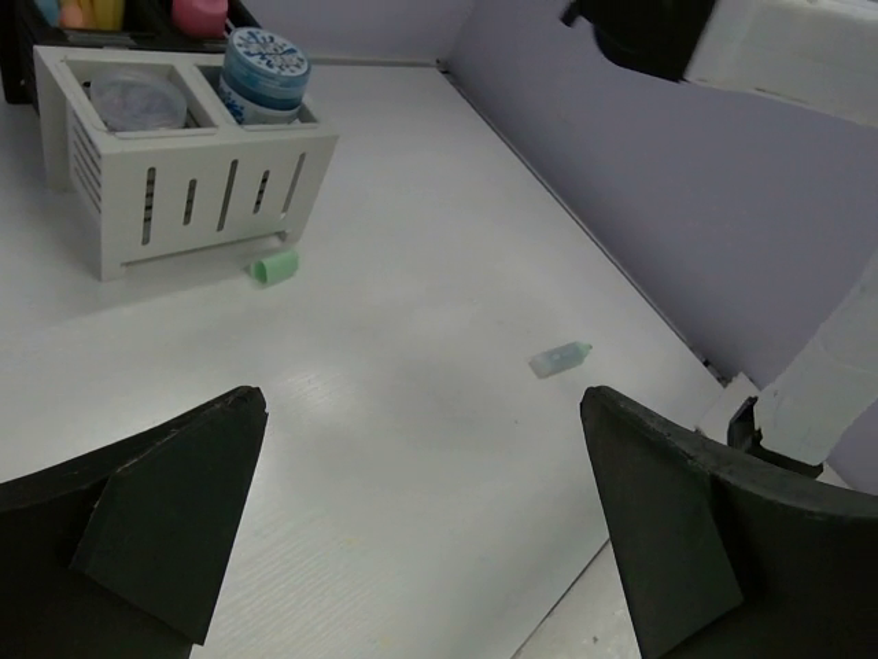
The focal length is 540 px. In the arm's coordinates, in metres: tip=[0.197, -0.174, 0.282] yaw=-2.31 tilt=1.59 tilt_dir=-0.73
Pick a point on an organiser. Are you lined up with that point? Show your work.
Organiser: at (211, 181)
Where the gripper would land, going straight down: (244, 613)
Gap right in the image ≈ -0.104 m
Gap up in the image ≈ 0.269 m
Image right, in the arm's axes = (cos(yaw), sin(yaw)) = (cos(-2.31), sin(-2.31)) = (-0.674, -0.739)
Image up, in the arm's axes = (-sin(yaw), cos(yaw)) = (0.739, -0.674)
Move = gap right · image right + gap up · image up = -0.104 · (-0.674, -0.739) + 0.269 · (0.739, -0.674) = (0.269, -0.104) m
Target = tip + move = (0.197, -0.174) + (0.269, -0.104) = (0.466, -0.278) m
Length of the move = √(0.269² + (-0.104)²) = 0.288 m
Lined up (within 0.02 m)? 0.288 ≥ 0.02, so no
